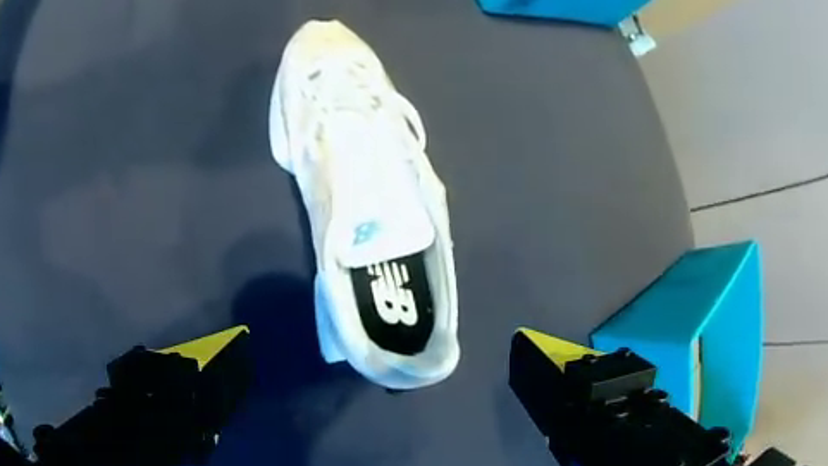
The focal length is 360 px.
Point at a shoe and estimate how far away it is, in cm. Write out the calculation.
Position in the image: (364, 193)
Opposite edges: (309, 218), (443, 185)
Apparent size = sqrt((443 - 309)^2 + (218 - 185)^2) = 138 px
Real size: about 8.6 cm
Depth = focal length * real size / apparent size = 360 * 8.6 / 138 = 22.4 cm
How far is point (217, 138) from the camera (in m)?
0.284
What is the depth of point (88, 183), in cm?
24.2
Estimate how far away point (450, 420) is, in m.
0.294
